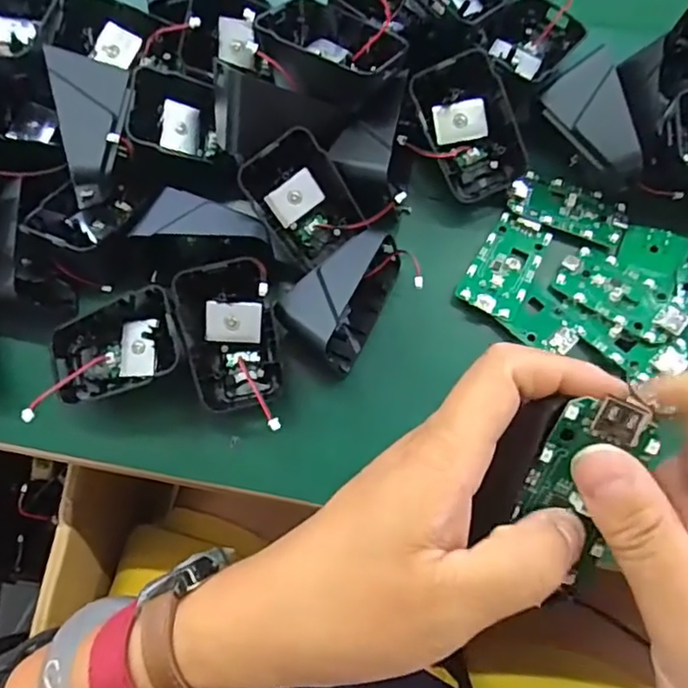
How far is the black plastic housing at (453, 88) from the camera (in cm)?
31.8
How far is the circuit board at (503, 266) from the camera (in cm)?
31.5
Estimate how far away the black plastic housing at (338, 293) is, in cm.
30.0
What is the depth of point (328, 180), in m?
0.298
